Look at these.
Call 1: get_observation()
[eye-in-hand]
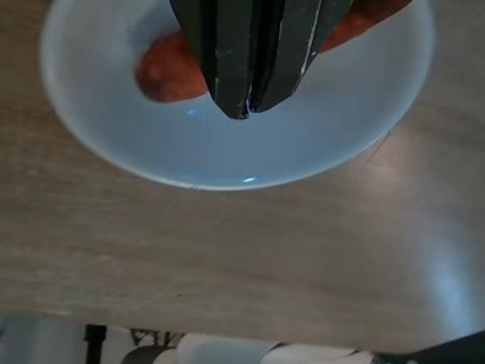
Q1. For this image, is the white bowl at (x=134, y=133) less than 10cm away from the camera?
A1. nope

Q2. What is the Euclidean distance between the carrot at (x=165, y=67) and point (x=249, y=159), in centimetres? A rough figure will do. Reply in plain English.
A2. The distance separating the carrot at (x=165, y=67) and point (x=249, y=159) is roughly 7cm.

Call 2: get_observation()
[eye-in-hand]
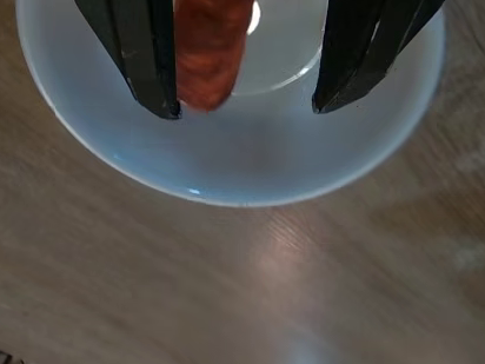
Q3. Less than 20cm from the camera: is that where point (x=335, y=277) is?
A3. nope

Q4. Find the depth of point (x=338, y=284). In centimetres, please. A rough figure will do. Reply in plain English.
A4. Seen from the camera, point (x=338, y=284) lies at a depth of 37cm.

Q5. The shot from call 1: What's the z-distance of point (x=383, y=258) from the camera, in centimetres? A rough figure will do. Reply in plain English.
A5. Point (x=383, y=258) appears at a camera distance of 48cm.

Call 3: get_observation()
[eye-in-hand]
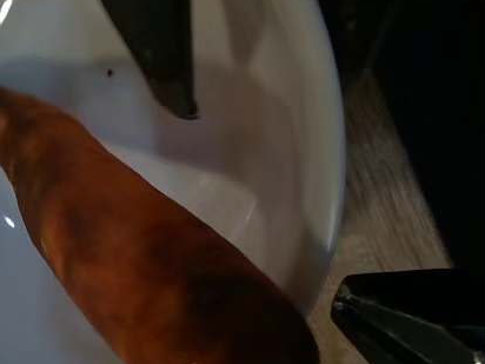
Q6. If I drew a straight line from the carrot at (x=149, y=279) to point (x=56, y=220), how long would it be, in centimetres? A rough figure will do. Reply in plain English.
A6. Going straight from the carrot at (x=149, y=279) to point (x=56, y=220) covers 3cm.

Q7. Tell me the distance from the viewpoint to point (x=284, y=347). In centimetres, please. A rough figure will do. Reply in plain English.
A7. Point (x=284, y=347) has a depth from the camera of 7cm.

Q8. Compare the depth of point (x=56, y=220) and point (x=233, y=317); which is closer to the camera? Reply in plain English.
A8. For point (x=56, y=220) versus point (x=233, y=317), closer to the camera is point (x=233, y=317).

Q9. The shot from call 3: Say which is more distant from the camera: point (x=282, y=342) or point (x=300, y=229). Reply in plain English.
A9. As for point (x=282, y=342) and point (x=300, y=229), the farther away is point (x=300, y=229).

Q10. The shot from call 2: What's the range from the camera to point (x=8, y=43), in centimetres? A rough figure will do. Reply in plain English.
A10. Relative to the camera, point (x=8, y=43) sits at a depth of 23cm.

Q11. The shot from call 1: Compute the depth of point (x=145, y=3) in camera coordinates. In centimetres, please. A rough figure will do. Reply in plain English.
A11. The z-distance from the camera to point (x=145, y=3) is 21cm.

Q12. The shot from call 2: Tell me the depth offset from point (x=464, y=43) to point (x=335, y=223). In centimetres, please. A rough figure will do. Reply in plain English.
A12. The additional distance from the camera to point (x=335, y=223), beyond point (x=464, y=43), is 11cm.

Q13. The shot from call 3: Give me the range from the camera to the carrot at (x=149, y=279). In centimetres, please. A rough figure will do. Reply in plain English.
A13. From the lens, the carrot at (x=149, y=279) is about 8cm away.

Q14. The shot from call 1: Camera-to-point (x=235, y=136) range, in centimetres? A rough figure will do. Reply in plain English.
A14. By my estimate, point (x=235, y=136) is 25cm from the camera.

